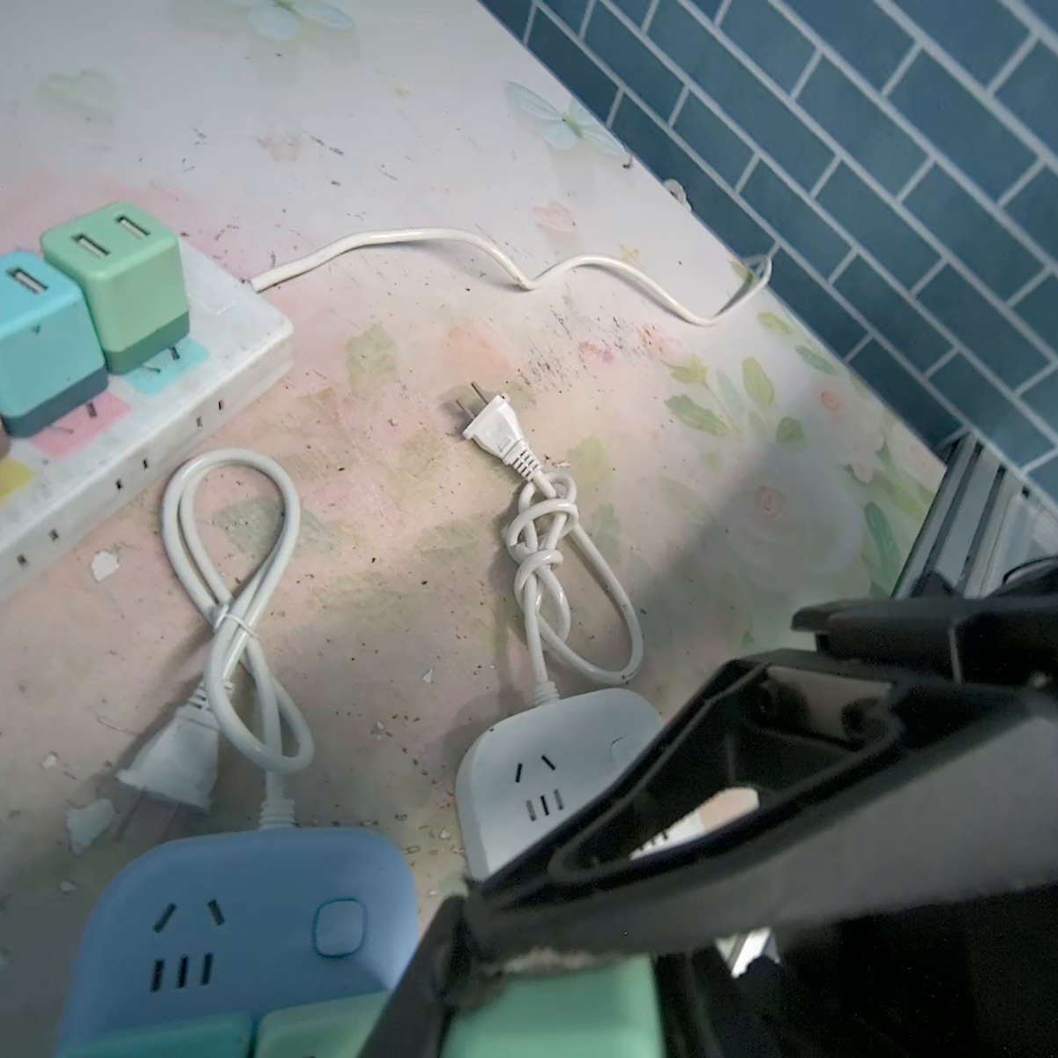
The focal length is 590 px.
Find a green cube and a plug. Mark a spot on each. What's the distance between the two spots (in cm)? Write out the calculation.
Green cube: at (117, 251), depth ≈ 21.9 cm
Plug: at (175, 765), depth ≈ 21.5 cm
Gap in the image plane ≈ 17.8 cm
Depth gap = 21.9 − 21.5 = 0.4 cm
Distance = √(gap in the image plane² + depth gap²) = √(17.8² + 0.4²) = 17.8 cm
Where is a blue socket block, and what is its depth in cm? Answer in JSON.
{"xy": [11, 310], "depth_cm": 19.6}
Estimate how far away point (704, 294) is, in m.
0.51
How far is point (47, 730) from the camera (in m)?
0.22
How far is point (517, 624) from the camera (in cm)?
30.5
